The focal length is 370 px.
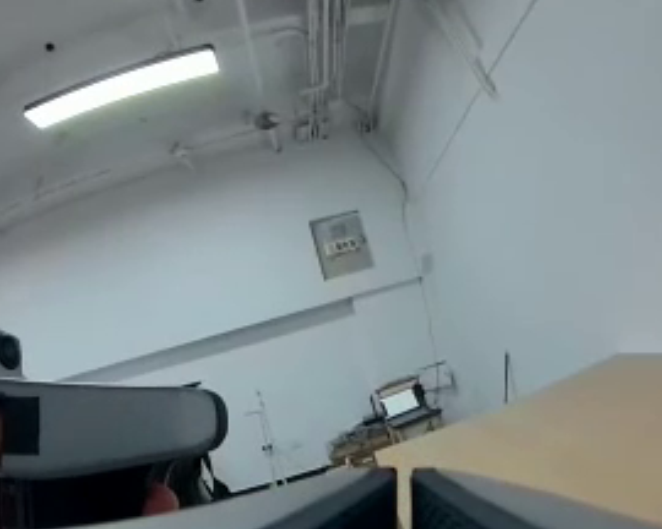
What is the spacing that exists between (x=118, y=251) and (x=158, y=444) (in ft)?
11.970

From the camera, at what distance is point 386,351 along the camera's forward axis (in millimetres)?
3093

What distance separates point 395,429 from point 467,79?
2406 millimetres

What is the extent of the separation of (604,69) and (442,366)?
102.92 inches

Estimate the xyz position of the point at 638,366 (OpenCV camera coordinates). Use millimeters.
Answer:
(941, 307, 877)

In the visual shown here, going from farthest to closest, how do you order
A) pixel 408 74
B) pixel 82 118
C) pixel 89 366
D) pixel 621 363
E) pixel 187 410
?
pixel 89 366 > pixel 82 118 > pixel 408 74 > pixel 621 363 > pixel 187 410

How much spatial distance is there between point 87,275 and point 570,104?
3.800 meters

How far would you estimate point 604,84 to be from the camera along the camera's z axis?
0.906 m

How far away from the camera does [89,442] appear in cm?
10.6

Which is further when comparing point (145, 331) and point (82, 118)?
point (145, 331)

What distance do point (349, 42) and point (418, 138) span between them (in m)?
0.869

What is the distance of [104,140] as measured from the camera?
2.993 metres

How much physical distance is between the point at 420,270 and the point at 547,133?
1.976 m

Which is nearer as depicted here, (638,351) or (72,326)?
(638,351)

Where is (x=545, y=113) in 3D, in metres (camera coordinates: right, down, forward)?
(0.799, -0.598, 1.226)

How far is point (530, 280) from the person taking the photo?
5.301 feet

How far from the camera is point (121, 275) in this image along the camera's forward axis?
3.206 meters

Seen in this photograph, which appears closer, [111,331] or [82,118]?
[82,118]

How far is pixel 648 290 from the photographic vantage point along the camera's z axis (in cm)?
91.5

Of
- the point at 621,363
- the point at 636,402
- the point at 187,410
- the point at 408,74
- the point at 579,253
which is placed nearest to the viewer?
the point at 187,410

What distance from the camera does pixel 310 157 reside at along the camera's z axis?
3.321 metres

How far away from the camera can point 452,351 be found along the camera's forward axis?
2.912 meters

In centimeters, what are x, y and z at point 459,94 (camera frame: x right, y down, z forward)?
(66.0, -92.4, 181.7)
